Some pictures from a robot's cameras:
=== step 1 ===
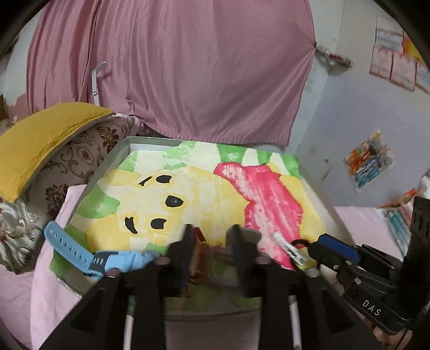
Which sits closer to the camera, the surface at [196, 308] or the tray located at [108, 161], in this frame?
The surface at [196, 308].
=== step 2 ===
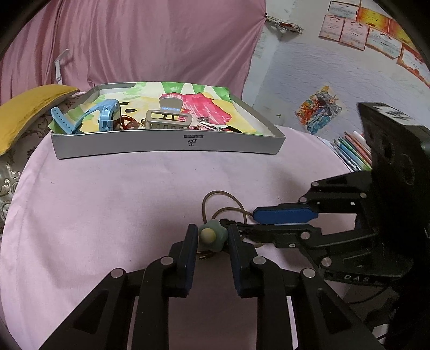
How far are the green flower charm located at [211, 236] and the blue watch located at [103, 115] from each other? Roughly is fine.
The distance is about 17 centimetres.
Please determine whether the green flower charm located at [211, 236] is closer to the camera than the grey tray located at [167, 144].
yes
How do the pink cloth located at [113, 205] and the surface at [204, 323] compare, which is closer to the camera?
The surface at [204, 323], by the look of it.
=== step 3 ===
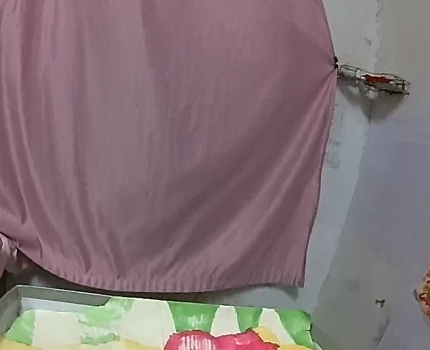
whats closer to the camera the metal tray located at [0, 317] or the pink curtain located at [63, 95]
The metal tray, it seems.
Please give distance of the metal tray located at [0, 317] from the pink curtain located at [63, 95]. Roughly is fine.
They're about 119 centimetres apart.
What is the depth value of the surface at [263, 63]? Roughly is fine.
About 148 centimetres.
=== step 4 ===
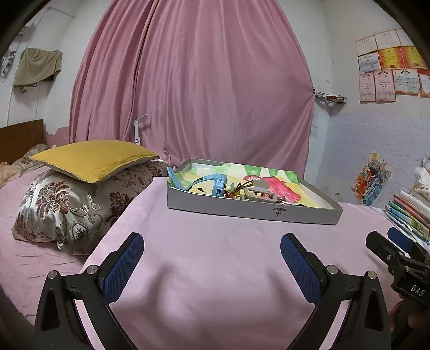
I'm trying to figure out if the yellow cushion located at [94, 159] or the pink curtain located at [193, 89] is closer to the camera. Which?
The yellow cushion is nearer.
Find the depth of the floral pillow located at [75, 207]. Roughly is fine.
About 38 centimetres from the camera.
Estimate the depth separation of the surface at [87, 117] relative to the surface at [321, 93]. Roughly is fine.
The surface at [87, 117] is farther by 22 centimetres.
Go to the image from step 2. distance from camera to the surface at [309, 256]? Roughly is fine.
9 centimetres from the camera.
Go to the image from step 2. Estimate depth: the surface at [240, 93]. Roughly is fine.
Approximately 147 centimetres.
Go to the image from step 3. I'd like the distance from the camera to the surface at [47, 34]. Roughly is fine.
The surface at [47, 34] sits about 127 centimetres away.
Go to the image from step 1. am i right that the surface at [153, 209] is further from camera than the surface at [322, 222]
no
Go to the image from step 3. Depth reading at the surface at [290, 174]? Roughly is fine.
The depth is 156 centimetres.
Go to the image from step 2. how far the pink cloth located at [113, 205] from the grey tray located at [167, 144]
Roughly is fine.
Straight line: 10 centimetres.
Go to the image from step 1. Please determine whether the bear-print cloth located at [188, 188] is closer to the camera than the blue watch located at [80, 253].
no
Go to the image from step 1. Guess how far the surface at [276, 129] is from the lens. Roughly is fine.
136 centimetres.
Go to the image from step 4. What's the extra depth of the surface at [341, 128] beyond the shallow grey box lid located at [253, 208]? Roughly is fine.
The surface at [341, 128] sits 89 centimetres further back.
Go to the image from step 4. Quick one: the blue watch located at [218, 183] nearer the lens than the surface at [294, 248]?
no
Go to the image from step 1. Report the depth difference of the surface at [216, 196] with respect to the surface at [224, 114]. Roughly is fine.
Depth difference is -102 centimetres.
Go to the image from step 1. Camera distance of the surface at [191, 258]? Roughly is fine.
Depth: 9 centimetres.
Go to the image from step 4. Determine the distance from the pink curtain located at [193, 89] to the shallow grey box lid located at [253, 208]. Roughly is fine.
Best guess: 152 centimetres.
